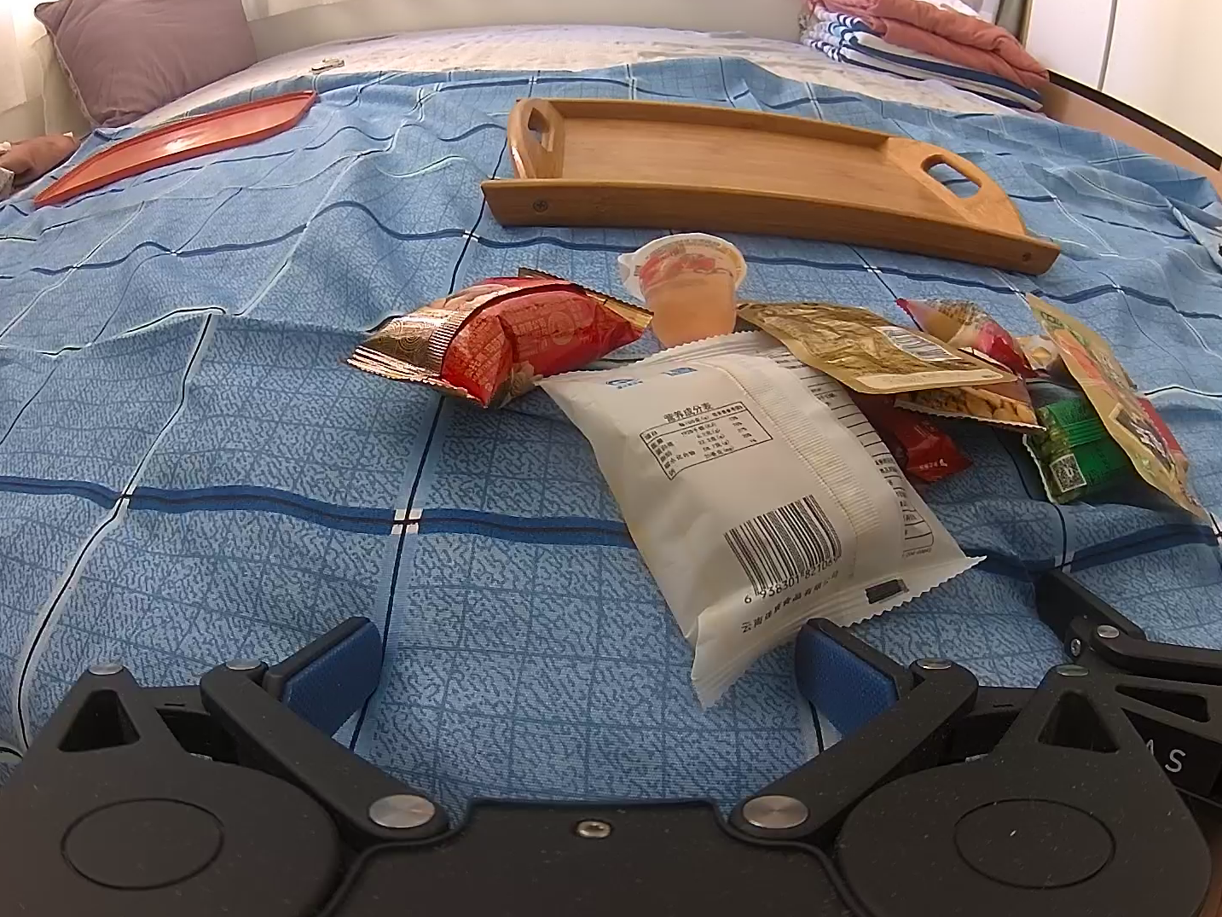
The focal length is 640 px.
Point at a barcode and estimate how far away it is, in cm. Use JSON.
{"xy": [783, 545], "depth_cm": 14.4}
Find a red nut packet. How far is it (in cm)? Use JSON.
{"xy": [489, 341], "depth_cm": 18.1}
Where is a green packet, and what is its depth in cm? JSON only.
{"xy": [1076, 456], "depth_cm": 18.5}
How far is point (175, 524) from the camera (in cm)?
16.6
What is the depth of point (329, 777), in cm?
6.3
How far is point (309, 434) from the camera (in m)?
0.20
